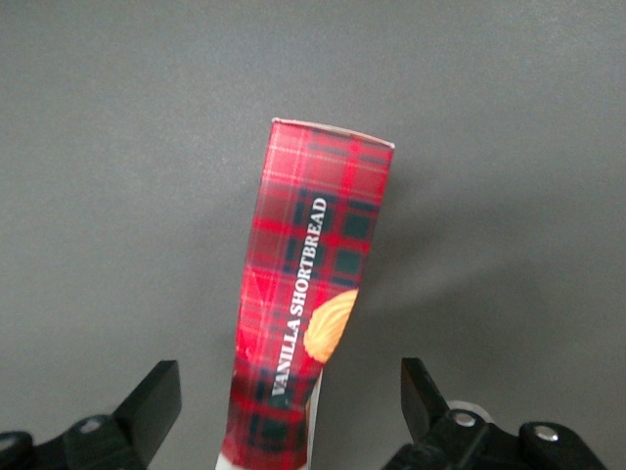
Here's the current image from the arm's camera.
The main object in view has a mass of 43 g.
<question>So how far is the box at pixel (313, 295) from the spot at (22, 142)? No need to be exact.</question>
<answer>214 mm.</answer>
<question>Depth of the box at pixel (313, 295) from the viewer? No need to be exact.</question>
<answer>125 mm.</answer>
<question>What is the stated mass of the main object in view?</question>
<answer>43 g</answer>
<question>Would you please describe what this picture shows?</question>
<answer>A red tartan box labelled "VANILLA SHORTBREAD" is seen against a plain grey surface, with two black gripper fingers at the lower edge of the view.</answer>
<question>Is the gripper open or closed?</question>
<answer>The gripper is open.</answer>
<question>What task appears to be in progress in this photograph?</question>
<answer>Picking up a box</answer>
